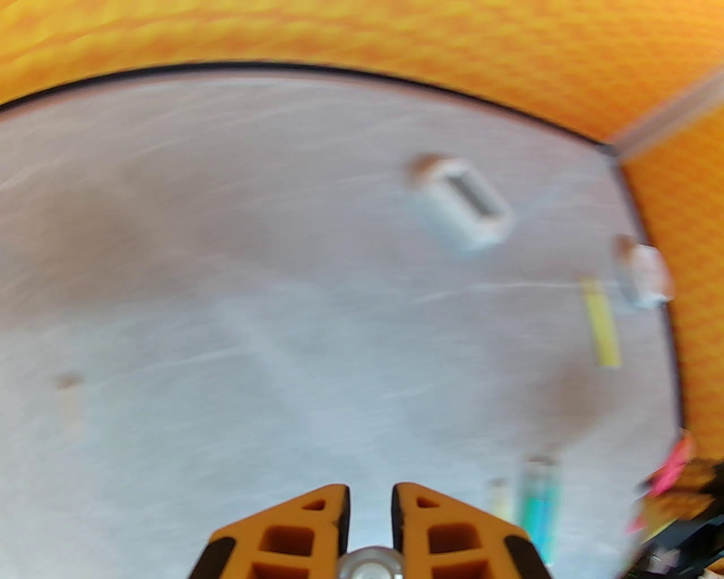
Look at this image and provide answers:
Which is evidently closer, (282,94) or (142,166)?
(142,166)

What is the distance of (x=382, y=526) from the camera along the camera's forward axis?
9.99 inches

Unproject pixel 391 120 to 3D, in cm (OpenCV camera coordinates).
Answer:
(3.2, -19.2, 36.2)

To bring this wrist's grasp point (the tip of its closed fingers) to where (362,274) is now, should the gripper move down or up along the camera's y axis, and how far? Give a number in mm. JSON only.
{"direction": "up", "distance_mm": 69}

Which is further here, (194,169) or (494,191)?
(494,191)

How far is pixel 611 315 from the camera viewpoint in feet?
1.423

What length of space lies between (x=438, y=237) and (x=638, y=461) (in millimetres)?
450

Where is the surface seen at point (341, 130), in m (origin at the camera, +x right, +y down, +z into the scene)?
(-0.018, -0.165, 0.334)

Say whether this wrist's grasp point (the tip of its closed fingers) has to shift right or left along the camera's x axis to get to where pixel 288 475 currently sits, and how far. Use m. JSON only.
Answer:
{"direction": "left", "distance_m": 0.044}

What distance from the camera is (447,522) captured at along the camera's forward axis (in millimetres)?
68

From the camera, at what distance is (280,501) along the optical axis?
0.764 ft

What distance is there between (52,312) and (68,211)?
82 mm

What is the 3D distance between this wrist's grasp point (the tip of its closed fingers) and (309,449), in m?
0.171

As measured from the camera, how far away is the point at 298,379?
0.858ft

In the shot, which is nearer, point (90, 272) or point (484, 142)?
point (90, 272)

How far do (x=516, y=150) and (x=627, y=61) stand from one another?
10.79 inches

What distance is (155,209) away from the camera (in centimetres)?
25.0

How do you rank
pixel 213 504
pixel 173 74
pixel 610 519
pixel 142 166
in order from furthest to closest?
pixel 610 519
pixel 173 74
pixel 142 166
pixel 213 504

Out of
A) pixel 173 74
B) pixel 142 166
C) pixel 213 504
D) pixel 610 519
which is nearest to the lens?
pixel 213 504

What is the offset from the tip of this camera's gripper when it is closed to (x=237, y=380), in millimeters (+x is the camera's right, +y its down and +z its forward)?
(-78, 6, 154)

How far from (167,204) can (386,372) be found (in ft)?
0.702

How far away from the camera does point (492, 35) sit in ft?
1.108

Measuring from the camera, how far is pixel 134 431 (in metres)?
0.208

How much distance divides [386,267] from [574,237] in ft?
0.966

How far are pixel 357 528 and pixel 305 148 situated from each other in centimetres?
31.5

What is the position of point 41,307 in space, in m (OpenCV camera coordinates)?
(-0.233, 0.002, 0.197)

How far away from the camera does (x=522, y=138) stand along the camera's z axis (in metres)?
0.453
